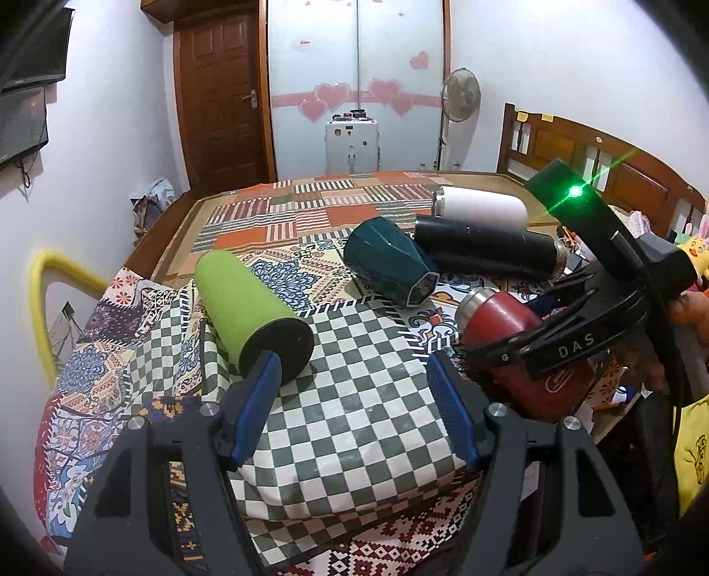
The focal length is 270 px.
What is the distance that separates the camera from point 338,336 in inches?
10.03

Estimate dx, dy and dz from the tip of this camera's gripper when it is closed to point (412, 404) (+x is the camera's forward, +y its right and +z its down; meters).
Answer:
(0.061, 0.044, 0.057)

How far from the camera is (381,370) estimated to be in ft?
0.722

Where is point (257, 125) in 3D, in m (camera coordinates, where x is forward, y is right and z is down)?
(2.205, -0.949, -1.556)

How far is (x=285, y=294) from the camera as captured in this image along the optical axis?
1.016 feet

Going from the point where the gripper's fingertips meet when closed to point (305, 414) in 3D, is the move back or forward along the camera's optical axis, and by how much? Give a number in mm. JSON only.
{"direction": "forward", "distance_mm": 58}

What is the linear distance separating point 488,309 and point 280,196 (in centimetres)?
112.2

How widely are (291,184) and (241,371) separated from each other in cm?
125.1

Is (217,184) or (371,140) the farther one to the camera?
(217,184)

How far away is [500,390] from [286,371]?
0.175 m

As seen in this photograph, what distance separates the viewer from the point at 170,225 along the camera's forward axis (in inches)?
33.61

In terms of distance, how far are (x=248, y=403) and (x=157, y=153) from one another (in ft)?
8.615

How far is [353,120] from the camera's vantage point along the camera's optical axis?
5.404 ft

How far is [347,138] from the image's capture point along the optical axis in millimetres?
1672

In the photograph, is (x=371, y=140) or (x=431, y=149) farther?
(x=431, y=149)

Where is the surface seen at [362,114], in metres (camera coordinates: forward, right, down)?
(1.714, 0.052, -1.244)

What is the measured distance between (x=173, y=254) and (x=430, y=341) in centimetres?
87.8

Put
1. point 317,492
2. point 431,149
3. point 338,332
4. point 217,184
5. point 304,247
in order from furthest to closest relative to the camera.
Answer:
point 217,184, point 431,149, point 304,247, point 338,332, point 317,492

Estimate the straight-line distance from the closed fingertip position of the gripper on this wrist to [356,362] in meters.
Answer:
0.103

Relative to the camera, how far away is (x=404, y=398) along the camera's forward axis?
197 millimetres

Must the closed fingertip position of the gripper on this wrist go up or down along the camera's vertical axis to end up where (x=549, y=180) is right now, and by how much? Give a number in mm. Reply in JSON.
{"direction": "up", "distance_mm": 88}

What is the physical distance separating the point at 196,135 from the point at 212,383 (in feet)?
9.388

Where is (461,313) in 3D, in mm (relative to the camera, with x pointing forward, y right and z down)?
(206, 85, 22)

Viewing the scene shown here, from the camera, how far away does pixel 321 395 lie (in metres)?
0.202

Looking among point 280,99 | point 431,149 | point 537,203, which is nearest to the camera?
point 537,203

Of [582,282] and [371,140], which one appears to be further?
[371,140]

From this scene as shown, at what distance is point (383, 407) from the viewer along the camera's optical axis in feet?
0.626
